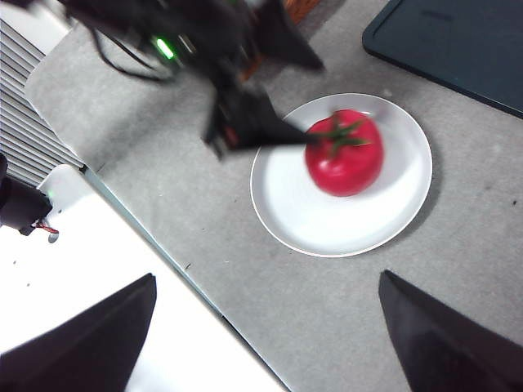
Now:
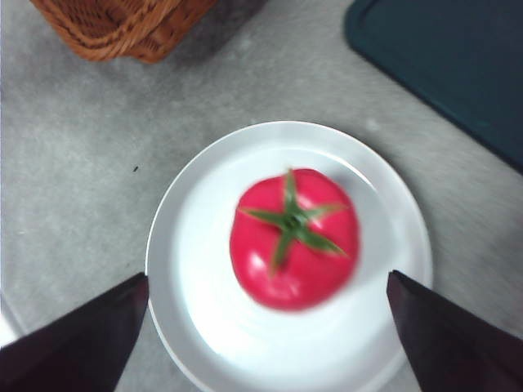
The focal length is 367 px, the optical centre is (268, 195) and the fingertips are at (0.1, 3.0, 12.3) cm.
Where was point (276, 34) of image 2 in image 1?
[320, 53]
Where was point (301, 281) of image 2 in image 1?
[349, 166]
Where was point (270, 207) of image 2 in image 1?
[326, 129]
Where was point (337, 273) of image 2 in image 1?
[370, 161]
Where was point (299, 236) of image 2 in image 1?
[344, 141]
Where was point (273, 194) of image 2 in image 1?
[327, 123]
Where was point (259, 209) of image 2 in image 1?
[319, 132]
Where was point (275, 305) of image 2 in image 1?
[336, 189]
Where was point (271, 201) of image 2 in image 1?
[326, 126]
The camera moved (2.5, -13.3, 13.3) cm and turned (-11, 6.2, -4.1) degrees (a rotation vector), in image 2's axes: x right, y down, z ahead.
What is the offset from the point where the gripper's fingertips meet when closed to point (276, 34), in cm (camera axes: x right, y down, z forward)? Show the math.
In image 1: (320, 53)
Lens distortion: small
Without the rotation = (320, 53) rotated by (11, -6.2, 4.1) degrees = (297, -30)
Shift in y = -30 - 34 = -64 px
Pixels from centre = -30 - 195 = -225 px
Depth = (focal length * move down - pixels from centre * move ahead) / shift = (367 * (-13.3) - (-225) * 13.3) / (-64) = (-4881.1 - (-2992.5)) / (-64) = -1888.6 / (-64) = 29.5 cm
Right of the camera ≈ 0.7 cm
Down from the camera ≈ -12.8 cm
From the fingertips = (right, down, depth) - fingertips = (0.7, -12.8, 29.5) - (0.1, 3.0, 12.3) = (0.6, -15.8, 17.2) cm
Would the fingertips close on that exact spot? no
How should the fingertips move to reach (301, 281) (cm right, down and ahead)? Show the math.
In image 1: (349, 166)
Lens distortion: small
Without the rotation = (349, 166) rotated by (11, -6.2, 4.1) degrees = (314, 99)
Shift in y = 99 - 281 = -182 px
Pixels from centre = 99 - 195 = -96 px
Depth = (focal length * move down - pixels from centre * move ahead) / shift = (367 * (-13.3) - (-96) * 13.3) / (-182) = (-4881.1 - (-1276.8)) / (-182) = -3604.3 / (-182) = 19.8 cm
Right of the camera = (x - centre x) * depth / focal length = (301 - 268) * 19.8 / 367 = 1.8 cm
Down from the camera = (y - centre y) * depth / focal length = (281 - 195) * 19.8 / 367 = 4.6 cm
From the fingertips = (right, down, depth) - fingertips = (1.8, 4.6, 19.8) - (0.1, 3.0, 12.3) = (1.7, 1.6, 7.5) cm
Would the fingertips close on that exact spot? no
